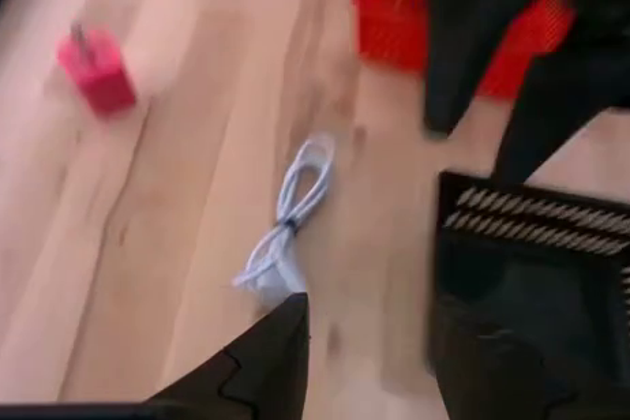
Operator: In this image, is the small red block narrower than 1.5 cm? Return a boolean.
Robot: False
